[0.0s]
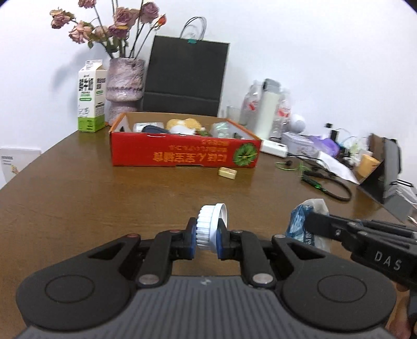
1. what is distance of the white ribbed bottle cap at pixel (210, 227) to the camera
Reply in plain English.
That's 127 millimetres.
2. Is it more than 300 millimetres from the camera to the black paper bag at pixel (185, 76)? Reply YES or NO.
YES
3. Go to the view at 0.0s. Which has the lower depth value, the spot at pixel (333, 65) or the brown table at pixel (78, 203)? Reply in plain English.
The brown table at pixel (78, 203) is closest.
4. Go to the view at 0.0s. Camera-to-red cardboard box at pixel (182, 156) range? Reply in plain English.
Maybe 388 millimetres.
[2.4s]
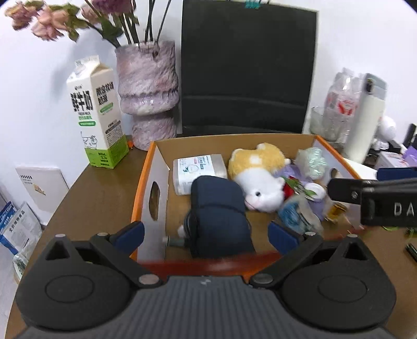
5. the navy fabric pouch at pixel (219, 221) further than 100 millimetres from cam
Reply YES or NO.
YES
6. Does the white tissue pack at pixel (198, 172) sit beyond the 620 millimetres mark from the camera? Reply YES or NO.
NO
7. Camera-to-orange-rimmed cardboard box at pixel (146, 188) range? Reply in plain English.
Around 243 millimetres.
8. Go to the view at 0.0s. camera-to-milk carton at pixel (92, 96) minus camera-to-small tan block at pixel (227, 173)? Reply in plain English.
It's 90 millimetres farther away.
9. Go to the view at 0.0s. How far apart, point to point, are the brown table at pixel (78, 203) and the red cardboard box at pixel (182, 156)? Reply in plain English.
~219 millimetres
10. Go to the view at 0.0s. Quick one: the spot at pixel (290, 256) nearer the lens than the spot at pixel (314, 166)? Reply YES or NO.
YES
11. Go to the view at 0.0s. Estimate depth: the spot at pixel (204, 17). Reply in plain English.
Somewhere near 548 millimetres.
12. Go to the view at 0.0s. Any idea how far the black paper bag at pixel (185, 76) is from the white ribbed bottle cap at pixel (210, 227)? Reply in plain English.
Around 558 millimetres, point to point.
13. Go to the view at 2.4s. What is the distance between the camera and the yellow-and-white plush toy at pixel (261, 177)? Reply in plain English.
The yellow-and-white plush toy at pixel (261, 177) sits about 278 millimetres away.
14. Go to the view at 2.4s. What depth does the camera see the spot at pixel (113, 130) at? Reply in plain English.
It's 356 millimetres away.
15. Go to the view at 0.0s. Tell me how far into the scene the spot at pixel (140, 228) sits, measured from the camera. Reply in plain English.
Its depth is about 231 millimetres.
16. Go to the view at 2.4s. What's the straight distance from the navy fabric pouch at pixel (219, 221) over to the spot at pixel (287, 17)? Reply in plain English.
They're about 357 millimetres apart.
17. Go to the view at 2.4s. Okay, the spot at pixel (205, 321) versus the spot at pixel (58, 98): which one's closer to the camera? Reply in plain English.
The spot at pixel (205, 321) is closer.
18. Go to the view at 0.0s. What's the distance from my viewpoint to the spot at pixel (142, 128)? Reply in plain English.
I'd say 436 millimetres.
